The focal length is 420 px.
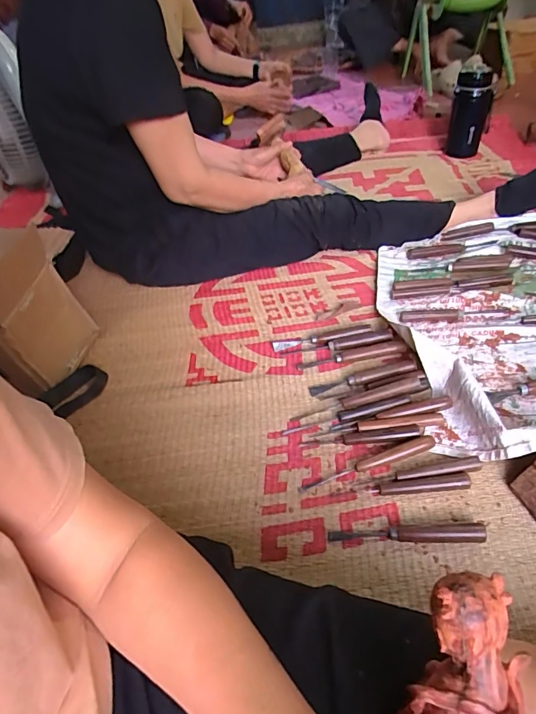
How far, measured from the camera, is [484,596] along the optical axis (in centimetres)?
23.0

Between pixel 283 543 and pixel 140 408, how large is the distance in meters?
0.31

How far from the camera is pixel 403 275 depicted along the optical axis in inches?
32.38

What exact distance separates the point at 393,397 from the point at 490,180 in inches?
32.73

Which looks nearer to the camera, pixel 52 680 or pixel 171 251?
pixel 52 680

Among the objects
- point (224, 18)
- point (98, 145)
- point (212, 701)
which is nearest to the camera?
point (212, 701)

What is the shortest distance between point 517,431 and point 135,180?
2.261 feet

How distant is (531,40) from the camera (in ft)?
5.13

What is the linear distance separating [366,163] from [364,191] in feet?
0.59

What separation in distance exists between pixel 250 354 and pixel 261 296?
0.17 meters

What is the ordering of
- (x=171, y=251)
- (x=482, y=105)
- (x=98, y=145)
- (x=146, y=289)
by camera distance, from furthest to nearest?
(x=482, y=105), (x=146, y=289), (x=171, y=251), (x=98, y=145)

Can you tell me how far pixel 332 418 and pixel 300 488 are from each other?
0.378ft

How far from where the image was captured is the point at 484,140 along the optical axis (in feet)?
4.06

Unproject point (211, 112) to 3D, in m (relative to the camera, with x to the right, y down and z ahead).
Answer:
(-0.171, -0.764, 1.383)

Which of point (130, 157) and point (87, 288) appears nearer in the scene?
point (130, 157)

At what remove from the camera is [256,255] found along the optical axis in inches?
33.85

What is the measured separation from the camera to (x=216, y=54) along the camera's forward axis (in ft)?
5.35

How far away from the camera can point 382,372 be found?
0.64 metres

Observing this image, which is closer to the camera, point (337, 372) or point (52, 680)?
point (52, 680)

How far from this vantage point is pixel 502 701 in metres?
0.22

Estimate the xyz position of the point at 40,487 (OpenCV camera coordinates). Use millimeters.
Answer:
(-121, 71, 237)

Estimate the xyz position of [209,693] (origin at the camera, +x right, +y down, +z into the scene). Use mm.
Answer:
(-31, 181, 223)

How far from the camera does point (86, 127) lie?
2.211 feet
